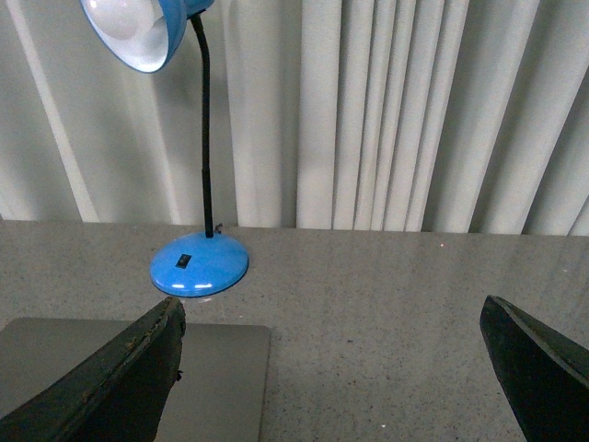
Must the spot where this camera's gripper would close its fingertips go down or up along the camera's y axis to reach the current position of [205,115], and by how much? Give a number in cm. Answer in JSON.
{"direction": "up", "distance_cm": 16.2}

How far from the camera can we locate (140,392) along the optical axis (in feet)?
0.241

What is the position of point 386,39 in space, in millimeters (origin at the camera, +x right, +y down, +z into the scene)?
(115, -233, 455)

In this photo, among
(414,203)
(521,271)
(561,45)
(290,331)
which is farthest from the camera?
(414,203)

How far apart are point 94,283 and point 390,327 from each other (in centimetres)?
40.1

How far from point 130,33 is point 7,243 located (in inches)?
17.48

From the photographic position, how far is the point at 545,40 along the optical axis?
19.02 inches

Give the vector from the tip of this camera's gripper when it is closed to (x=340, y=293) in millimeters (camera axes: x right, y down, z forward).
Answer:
(54, 68, 391)

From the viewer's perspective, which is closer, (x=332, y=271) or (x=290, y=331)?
(x=290, y=331)

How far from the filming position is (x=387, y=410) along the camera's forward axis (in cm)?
34.5

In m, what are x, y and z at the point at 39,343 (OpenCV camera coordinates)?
(-0.285, 0.131, 0.404)

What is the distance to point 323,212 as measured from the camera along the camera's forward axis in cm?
61.8

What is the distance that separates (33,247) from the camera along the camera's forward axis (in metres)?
0.583

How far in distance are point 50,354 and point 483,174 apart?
0.626 metres

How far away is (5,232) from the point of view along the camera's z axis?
0.622 metres

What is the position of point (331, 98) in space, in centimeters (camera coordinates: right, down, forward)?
(5.0, -17.4, 50.0)

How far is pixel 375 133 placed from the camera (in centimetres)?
52.6

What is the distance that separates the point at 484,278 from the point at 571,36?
33.0 centimetres

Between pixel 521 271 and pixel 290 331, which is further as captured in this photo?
pixel 521 271

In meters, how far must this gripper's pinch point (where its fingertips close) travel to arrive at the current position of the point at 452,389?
0.335

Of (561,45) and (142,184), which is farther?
(142,184)

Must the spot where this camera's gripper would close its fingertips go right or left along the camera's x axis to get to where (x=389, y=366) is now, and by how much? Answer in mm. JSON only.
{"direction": "right", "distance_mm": 93}

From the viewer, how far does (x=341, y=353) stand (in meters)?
0.404

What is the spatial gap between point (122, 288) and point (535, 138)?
2.054 ft

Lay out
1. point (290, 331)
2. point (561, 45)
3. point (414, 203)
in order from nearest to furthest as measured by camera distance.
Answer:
1. point (290, 331)
2. point (561, 45)
3. point (414, 203)

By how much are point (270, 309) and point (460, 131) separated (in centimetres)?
38.9

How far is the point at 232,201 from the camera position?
63.0cm
